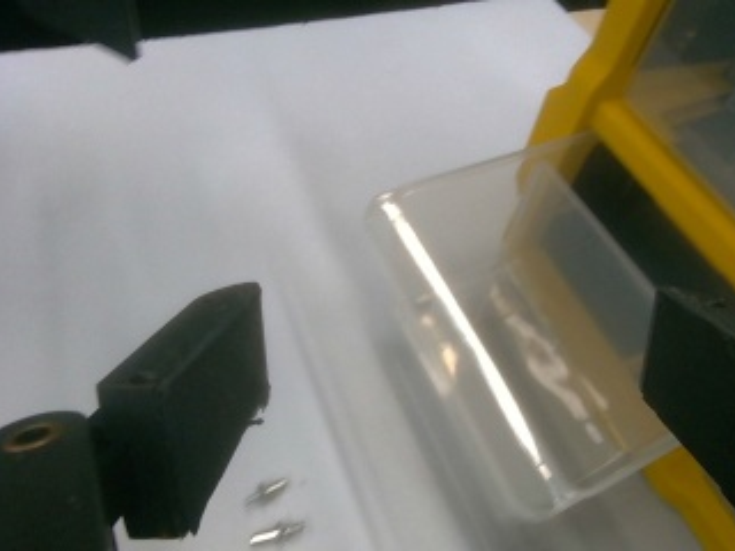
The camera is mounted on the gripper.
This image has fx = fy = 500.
- camera depth of pixel [396, 51]: 0.406 meters
- pixel [267, 446] depth estimate: 0.230 meters
- range to pixel [51, 324]: 0.260 meters
